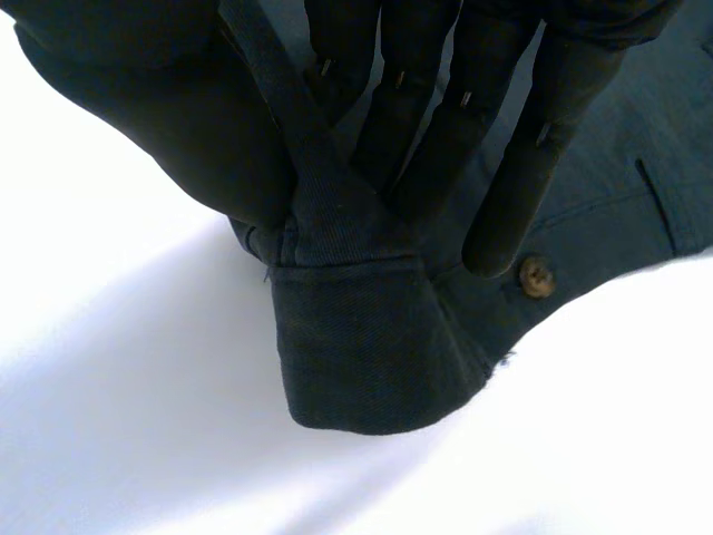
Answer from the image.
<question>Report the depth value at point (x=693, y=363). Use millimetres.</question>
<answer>In camera coordinates, point (x=693, y=363) has a depth of 223mm.</answer>
